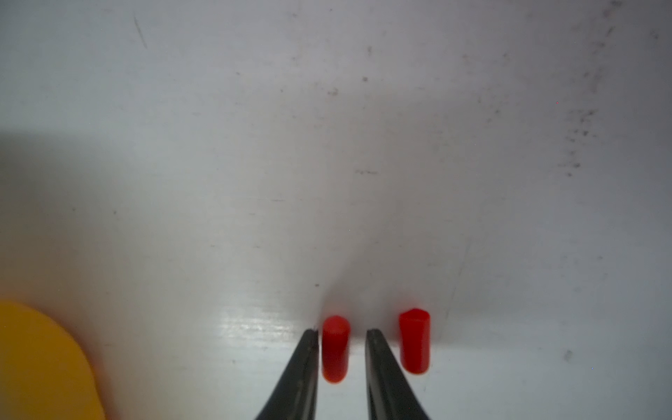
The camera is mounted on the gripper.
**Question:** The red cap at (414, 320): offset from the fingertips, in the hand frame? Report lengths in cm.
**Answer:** 3.1 cm right / 0.7 cm up / 0.5 cm forward

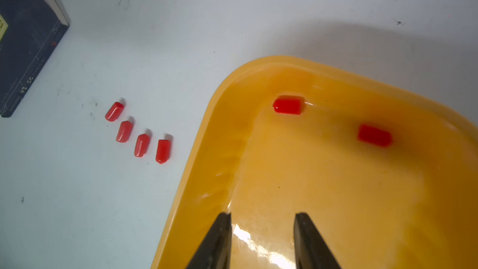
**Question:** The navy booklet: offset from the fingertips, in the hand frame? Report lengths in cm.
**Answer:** 33.4 cm left / 5.4 cm up / 24.2 cm forward

